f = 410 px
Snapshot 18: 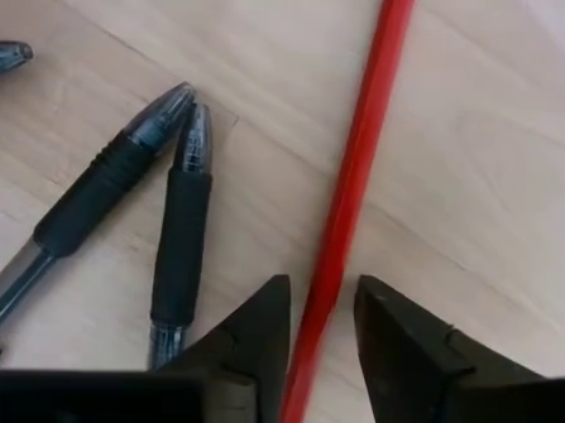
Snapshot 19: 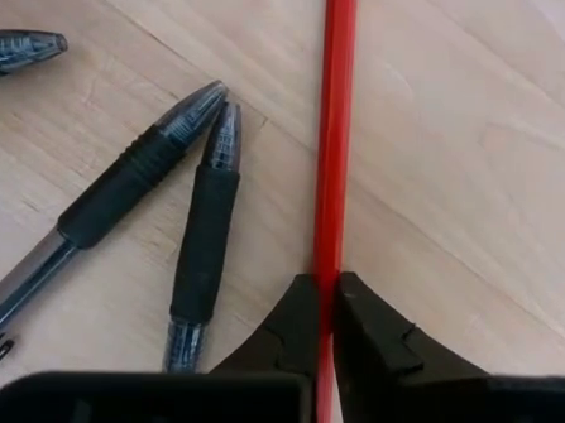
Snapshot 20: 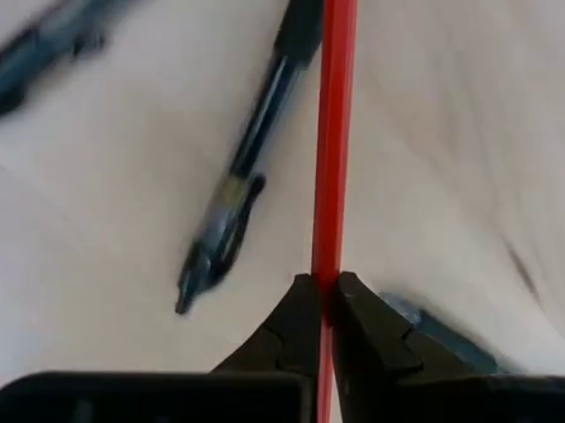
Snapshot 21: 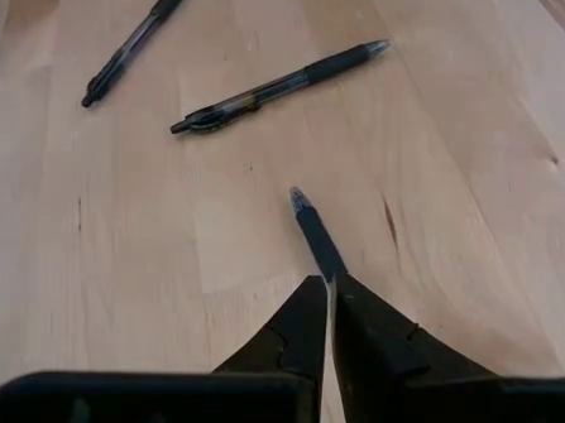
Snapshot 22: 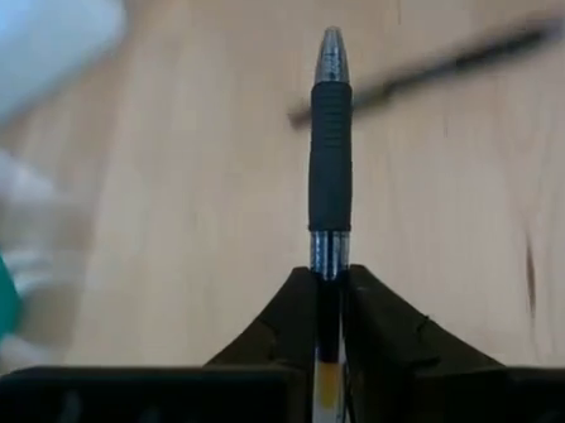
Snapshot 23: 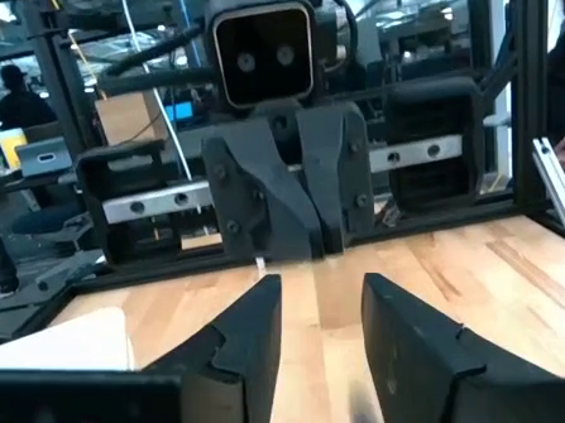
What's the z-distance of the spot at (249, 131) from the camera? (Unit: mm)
171

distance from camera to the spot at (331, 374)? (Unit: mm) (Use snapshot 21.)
170

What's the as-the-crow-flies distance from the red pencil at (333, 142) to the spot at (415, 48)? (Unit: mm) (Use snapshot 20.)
41

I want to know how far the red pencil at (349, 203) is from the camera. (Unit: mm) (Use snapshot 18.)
87

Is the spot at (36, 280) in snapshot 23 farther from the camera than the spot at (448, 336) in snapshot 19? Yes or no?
yes

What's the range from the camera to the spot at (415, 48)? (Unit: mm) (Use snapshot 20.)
113

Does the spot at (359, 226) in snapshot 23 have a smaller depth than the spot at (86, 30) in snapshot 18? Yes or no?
no

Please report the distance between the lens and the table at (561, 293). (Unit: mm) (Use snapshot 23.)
416

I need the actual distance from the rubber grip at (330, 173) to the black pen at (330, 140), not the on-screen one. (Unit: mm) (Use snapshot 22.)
8

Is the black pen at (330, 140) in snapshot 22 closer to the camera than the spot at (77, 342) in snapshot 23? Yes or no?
yes

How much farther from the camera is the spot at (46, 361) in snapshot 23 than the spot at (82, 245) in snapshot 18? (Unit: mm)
288

